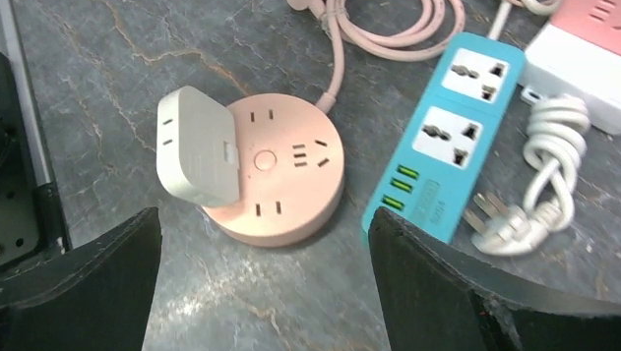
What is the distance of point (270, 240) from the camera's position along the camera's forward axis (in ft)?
0.859

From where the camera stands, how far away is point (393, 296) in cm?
12.3

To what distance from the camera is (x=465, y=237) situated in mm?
274

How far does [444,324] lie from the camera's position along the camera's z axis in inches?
3.52

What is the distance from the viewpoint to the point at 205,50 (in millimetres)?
345

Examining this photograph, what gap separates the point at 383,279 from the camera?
5.28 inches

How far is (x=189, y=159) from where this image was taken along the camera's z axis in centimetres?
22.1

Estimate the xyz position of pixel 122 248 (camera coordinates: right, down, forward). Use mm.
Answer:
(-48, 19, 105)

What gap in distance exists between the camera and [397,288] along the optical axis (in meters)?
0.120

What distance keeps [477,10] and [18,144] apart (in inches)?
14.72

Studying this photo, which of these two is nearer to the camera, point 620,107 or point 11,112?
point 620,107

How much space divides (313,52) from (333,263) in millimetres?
165

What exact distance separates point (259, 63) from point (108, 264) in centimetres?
26.5

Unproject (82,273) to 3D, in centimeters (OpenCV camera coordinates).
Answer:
(-4.8, 2.1, 8.5)

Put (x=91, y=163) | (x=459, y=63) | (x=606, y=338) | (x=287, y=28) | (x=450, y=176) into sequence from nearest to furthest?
(x=606, y=338), (x=450, y=176), (x=459, y=63), (x=91, y=163), (x=287, y=28)

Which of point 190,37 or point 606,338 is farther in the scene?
point 190,37

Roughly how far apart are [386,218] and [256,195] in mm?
142

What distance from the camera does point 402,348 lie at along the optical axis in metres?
0.116

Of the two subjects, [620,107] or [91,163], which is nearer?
[620,107]

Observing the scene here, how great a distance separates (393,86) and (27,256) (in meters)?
0.290

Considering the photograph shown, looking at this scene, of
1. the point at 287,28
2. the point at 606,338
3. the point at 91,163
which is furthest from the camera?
the point at 287,28

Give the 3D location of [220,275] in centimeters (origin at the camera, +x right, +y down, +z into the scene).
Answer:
(-5.9, 6.6, 27.6)

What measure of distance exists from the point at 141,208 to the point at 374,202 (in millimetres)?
164
